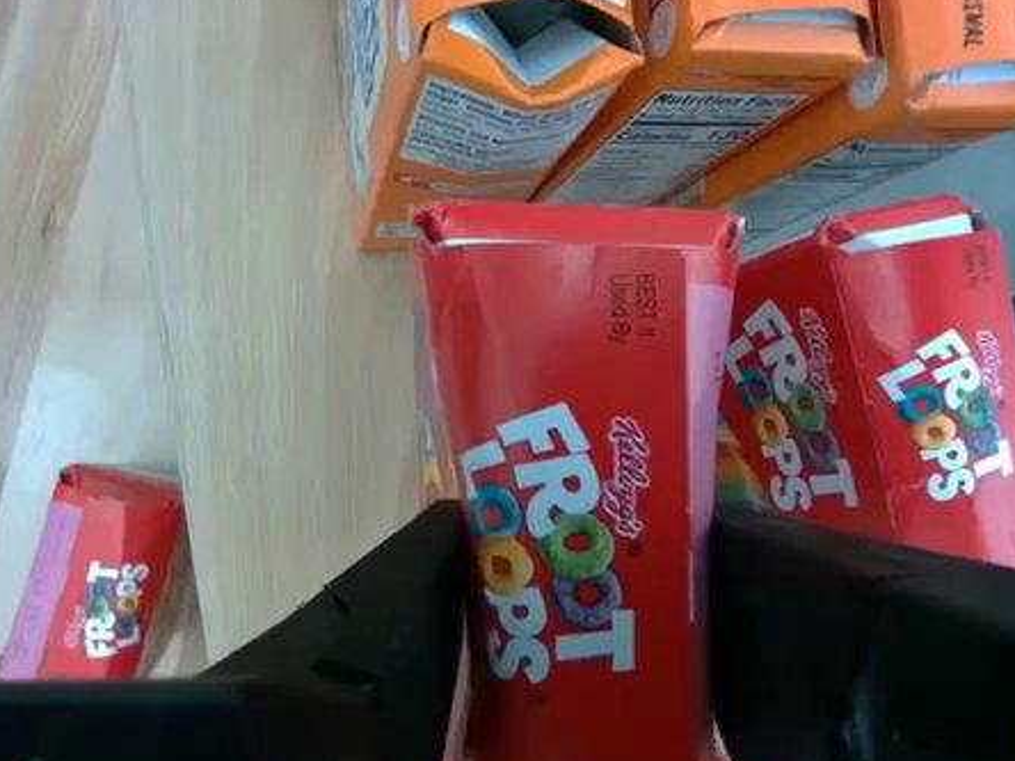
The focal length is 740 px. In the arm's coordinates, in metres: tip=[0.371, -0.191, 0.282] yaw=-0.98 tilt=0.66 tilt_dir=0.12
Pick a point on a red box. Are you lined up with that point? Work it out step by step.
Red box: at (584, 465)
Where the gripper would land if lowered vertically: (561, 532)
Offset right in the picture: about -0.009 m, ignoring height (the point only appears right of the landing spot because of the viewpoint)
Offset up in the picture: about 0.006 m
Picture right, in the arm's axes = (cos(yaw), sin(yaw)) = (cos(-0.98), sin(-0.98)) = (0.557, -0.830)
Picture up, in the arm's axes = (-sin(yaw), cos(yaw)) = (0.830, 0.557)
Move = offset right * picture right + offset up * picture up = -0.009 * (0.557, -0.830) + 0.006 * (0.830, 0.557) = (0.000, 0.011) m
New position = tip + move = (0.371, -0.191) + (0.000, 0.011) = (0.371, -0.180) m
Distance to move = sqrt(0.000^2 + 0.011^2) = 0.011 m
Lined up (within 0.02 m)? 0.011 < 0.02, so yes
